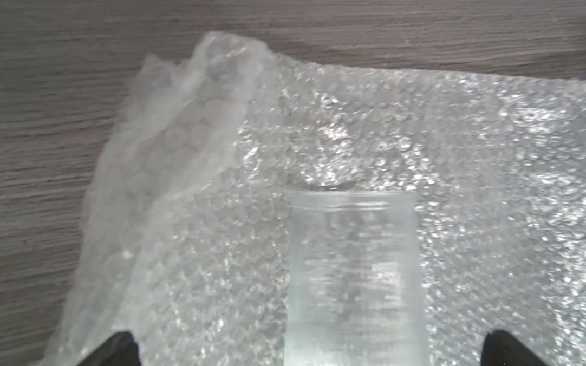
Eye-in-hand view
sensor-to-spot at pixel (352, 60) distance	23 centimeters
point-to-point distance the spot at pixel (361, 136)–the spot at pixel (405, 253)	8 centimeters
the spot at pixel (361, 136) depth from viewpoint	23 centimeters
front-most of the spot at pixel (393, 247), the spot at pixel (3, 321)	the spot at pixel (3, 321)
distance camera to the spot at pixel (529, 202)	27 centimeters
the spot at pixel (405, 253) range from camera	24 centimeters
